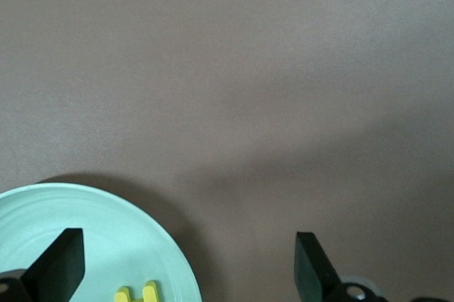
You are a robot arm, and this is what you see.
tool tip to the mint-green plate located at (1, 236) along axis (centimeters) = 9.4
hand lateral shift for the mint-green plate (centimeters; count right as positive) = -14.6
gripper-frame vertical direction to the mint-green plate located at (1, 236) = down
